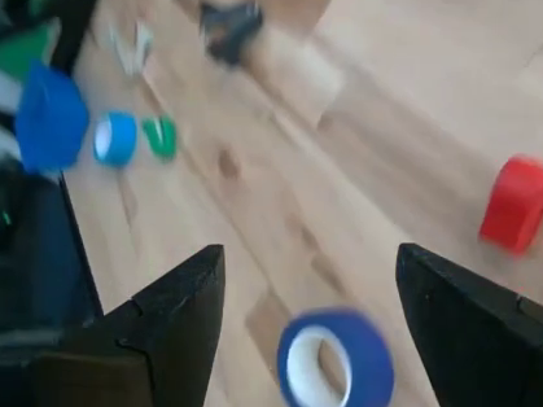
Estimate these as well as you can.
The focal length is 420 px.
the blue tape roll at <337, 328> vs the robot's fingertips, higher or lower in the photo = lower
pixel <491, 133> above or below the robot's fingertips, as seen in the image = above
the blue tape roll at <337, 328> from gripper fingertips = 0.13 m
